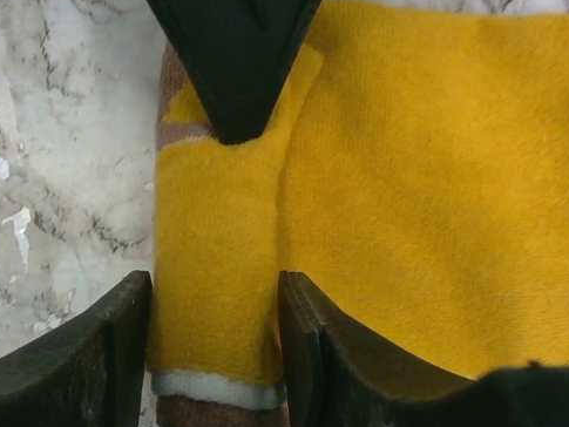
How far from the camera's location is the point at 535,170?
0.17m

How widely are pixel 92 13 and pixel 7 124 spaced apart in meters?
0.05

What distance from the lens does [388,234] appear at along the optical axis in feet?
0.54

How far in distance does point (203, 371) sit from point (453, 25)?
5.21 inches

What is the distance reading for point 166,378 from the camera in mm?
124

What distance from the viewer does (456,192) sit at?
166mm

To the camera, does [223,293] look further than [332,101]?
No

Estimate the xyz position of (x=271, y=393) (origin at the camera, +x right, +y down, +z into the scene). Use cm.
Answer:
(-0.3, 4.5, 12.6)

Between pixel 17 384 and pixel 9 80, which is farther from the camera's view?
pixel 9 80

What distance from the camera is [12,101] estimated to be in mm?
160

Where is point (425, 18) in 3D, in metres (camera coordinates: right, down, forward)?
(0.044, -0.062, 0.166)

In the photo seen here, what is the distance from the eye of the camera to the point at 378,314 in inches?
6.56

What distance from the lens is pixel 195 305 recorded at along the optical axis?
12.8 centimetres

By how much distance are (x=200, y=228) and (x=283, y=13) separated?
0.06 m

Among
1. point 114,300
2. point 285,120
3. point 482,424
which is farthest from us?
point 285,120

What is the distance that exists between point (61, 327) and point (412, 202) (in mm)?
112

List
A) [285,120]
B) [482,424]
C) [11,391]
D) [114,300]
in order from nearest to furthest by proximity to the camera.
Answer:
[482,424] → [11,391] → [114,300] → [285,120]

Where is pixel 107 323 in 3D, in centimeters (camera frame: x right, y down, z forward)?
(-3.5, 2.2, 9.7)

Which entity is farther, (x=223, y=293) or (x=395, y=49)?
(x=395, y=49)

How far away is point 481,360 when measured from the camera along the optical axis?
0.17 meters

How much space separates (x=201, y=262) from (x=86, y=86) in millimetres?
78

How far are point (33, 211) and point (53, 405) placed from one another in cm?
11.2

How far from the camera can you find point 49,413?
0.06 m
